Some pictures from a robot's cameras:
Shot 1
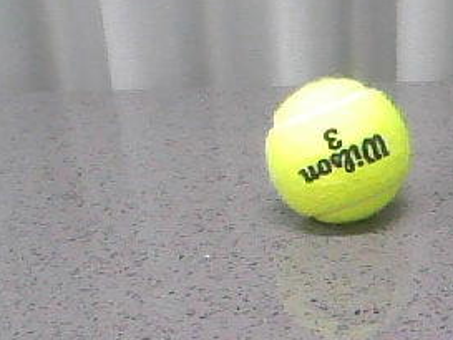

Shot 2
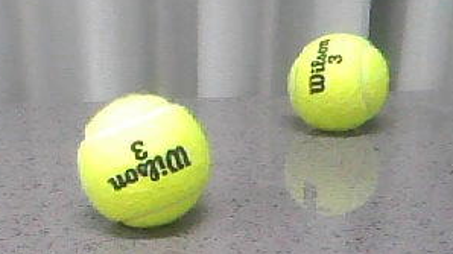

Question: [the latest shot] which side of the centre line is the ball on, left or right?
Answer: left

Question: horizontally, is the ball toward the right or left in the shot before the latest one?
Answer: right

